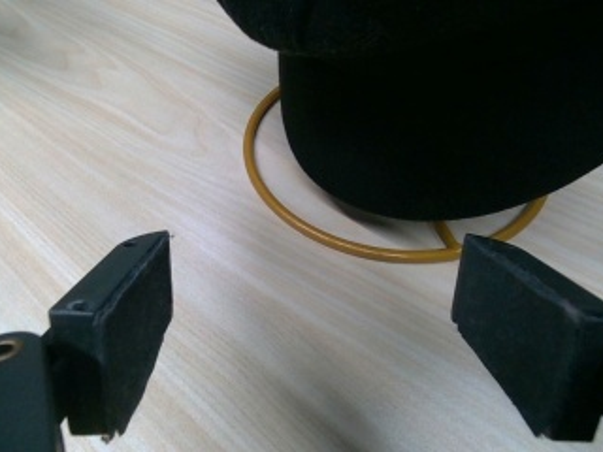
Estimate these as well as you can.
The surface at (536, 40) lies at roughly 10.8 cm from the camera.
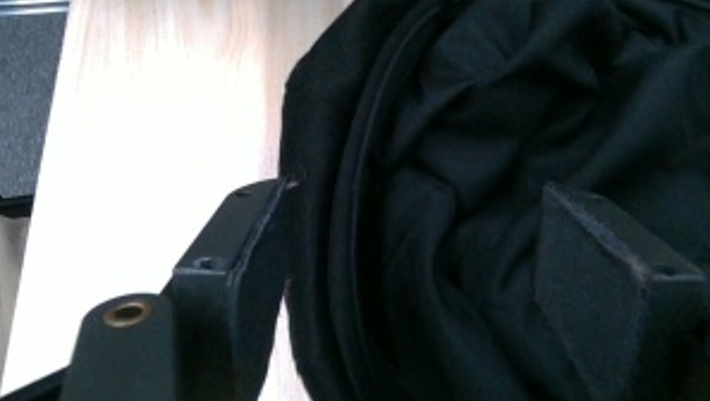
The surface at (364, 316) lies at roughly 16.0 cm from the camera.
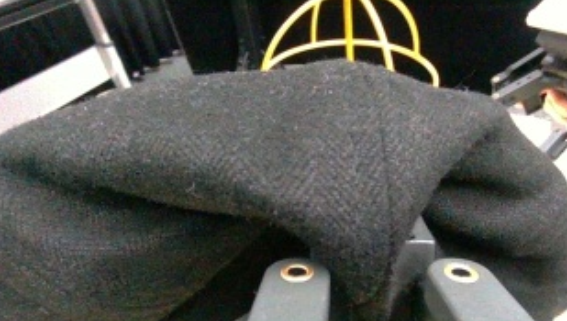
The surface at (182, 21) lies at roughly 168.5 cm from the camera.
